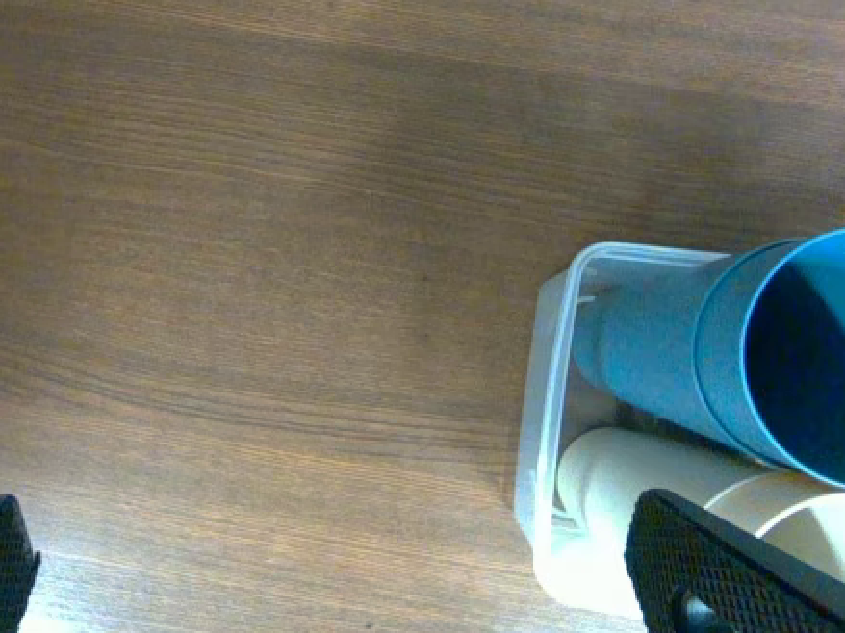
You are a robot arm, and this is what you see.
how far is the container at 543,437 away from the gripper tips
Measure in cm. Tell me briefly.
26.9 centimetres, roughly.
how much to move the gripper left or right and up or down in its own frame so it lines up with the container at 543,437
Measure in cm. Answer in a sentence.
The gripper should go 11.2 centimetres right and 14.0 centimetres down.
